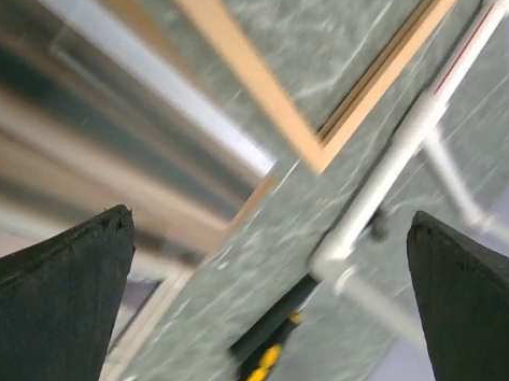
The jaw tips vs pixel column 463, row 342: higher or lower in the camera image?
higher
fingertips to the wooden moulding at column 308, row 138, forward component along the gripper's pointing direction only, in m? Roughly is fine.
0.18 m
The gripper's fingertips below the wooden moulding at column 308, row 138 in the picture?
yes
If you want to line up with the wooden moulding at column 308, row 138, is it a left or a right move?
right
